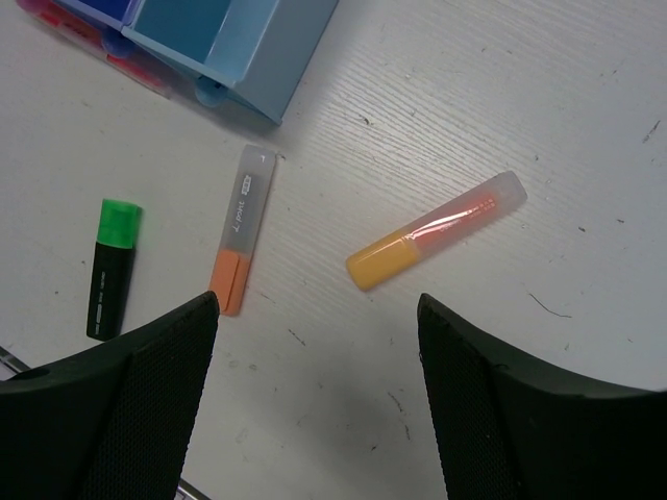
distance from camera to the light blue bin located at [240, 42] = 28.0 centimetres
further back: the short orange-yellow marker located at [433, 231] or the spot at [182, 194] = The spot at [182, 194]
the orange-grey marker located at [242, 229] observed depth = 27.6 centimetres
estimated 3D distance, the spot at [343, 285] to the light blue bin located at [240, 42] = 18.3 centimetres
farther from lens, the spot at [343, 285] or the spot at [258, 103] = The spot at [343, 285]
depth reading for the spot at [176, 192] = 29.7 centimetres
